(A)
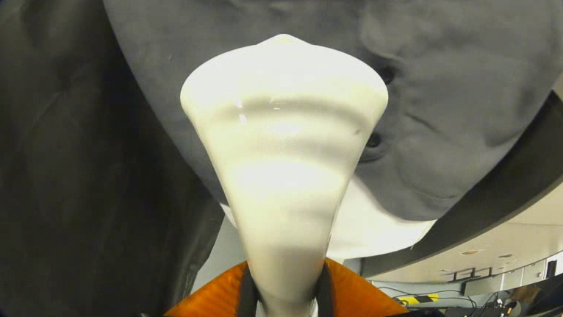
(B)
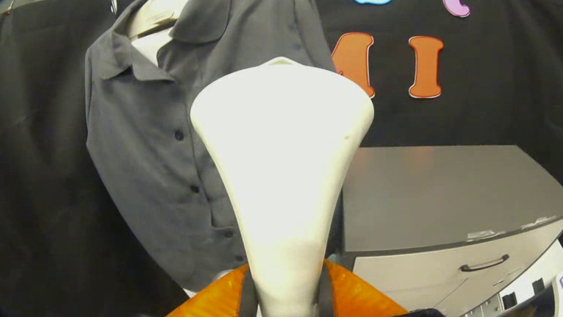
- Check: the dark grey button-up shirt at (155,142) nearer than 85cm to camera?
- Yes.
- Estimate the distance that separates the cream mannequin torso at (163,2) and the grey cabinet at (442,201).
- The Euclidean distance from the cream mannequin torso at (163,2) to the grey cabinet at (442,201) measures 60.5cm.
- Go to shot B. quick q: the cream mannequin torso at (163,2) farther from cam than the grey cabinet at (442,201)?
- No.
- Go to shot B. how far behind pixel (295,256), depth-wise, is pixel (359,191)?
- The extra depth of pixel (359,191) over pixel (295,256) is 30.3cm.
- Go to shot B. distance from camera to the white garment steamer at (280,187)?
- The white garment steamer at (280,187) is at a depth of 11.2cm.
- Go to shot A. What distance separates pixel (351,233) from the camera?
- From where the picture was taken, pixel (351,233) is about 35.6cm away.
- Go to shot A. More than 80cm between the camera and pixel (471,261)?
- No.
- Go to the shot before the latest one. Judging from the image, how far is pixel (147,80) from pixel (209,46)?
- A straight line from pixel (147,80) to pixel (209,46) would be 9.0cm long.
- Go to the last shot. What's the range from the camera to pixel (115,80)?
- Looking through the camera, pixel (115,80) is about 32.9cm away.
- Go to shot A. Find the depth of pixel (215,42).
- The camera is separated from pixel (215,42) by 17.8cm.
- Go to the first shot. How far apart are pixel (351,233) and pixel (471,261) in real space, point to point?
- The actual distance between pixel (351,233) and pixel (471,261) is close to 39.5cm.
